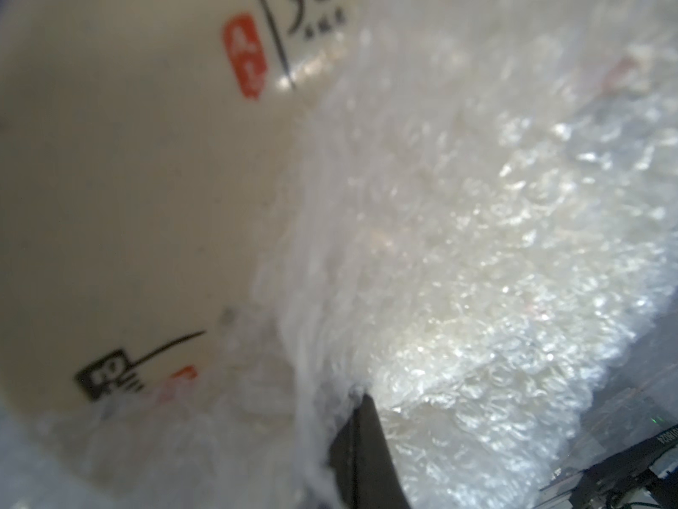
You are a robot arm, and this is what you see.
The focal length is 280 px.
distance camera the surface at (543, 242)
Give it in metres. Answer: about 0.090 m
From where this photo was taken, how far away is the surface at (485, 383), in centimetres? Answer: about 11.9 cm
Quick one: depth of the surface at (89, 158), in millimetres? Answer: about 62 mm
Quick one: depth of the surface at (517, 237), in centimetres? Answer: about 8.5 cm
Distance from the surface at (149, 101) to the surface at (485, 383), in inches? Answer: about 5.6 in
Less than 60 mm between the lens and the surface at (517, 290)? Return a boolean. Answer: false
